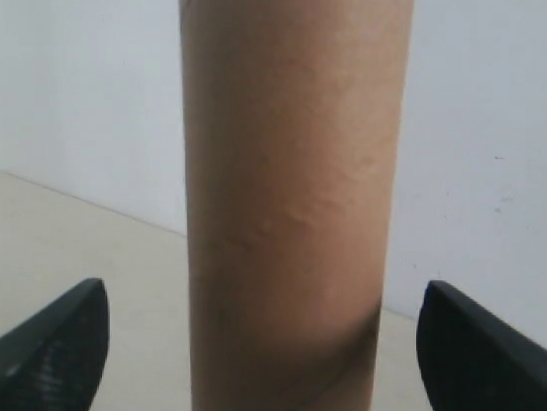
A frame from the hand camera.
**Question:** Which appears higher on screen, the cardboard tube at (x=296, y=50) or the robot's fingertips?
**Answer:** The cardboard tube at (x=296, y=50).

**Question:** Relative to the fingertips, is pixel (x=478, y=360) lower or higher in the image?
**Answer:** Lower.

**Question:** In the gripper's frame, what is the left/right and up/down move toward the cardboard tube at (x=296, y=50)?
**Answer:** 0.2 in right and 2.5 in up.

